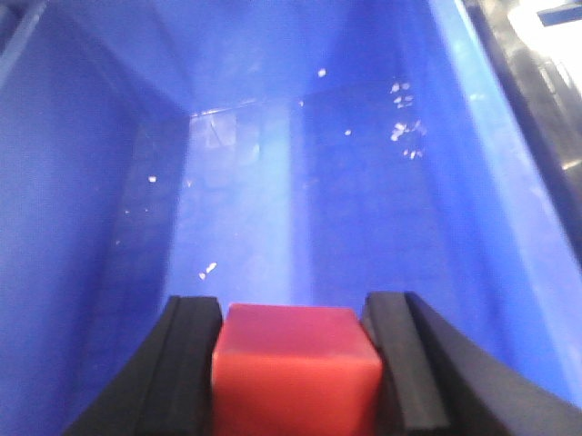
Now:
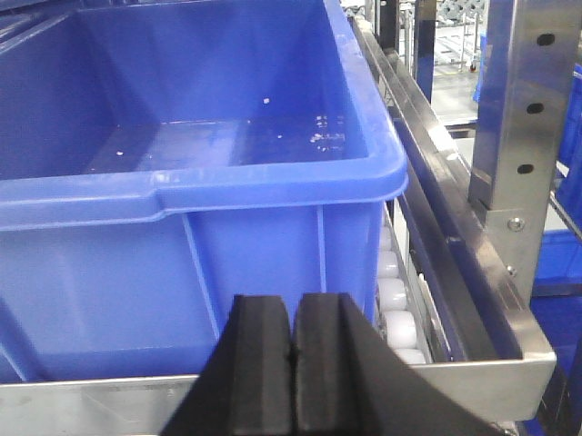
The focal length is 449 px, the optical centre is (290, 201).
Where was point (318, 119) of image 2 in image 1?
[395, 90]
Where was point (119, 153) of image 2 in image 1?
[152, 180]
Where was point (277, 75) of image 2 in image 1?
[335, 40]
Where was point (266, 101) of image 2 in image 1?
[322, 73]
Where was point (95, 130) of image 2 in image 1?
[117, 152]
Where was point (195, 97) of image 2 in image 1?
[229, 82]
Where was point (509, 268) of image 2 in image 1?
out of view
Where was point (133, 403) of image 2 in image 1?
out of view
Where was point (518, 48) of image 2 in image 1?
out of view
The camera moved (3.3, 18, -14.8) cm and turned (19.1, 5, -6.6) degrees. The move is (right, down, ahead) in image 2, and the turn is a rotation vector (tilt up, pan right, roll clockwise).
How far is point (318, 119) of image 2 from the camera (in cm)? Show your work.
Same point in image 1: (395, 90)
Lens distortion: small
Without the rotation = (395, 90) rotated by (-19.1, -5, 6.6) degrees = (355, 252)
Disparity in y = 252 - 119 = 133 px
Pixels from centre = 252 - 201 = 51 px
Depth = (focal length * move down - pixels from centre * move ahead) / disparity = (449 * 18 - 51 * (-14.8)) / 133 = (8082 - (-754.8)) / 133 = 8836.8 / 133 = 66.4 cm
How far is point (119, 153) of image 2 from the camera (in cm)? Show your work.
Same point in image 1: (152, 180)
Lens distortion: small
Without the rotation = (152, 180) rotated by (-19.1, -5, 6.6) degrees = (96, 315)
Disparity in y = 315 - 153 = 162 px
Pixels from centre = 315 - 201 = 114 px
Depth = (focal length * move down - pixels from centre * move ahead) / disparity = (449 * 18 - 114 * (-14.8)) / 162 = (8082 - (-1687.2)) / 162 = 9769.2 / 162 = 60.3 cm
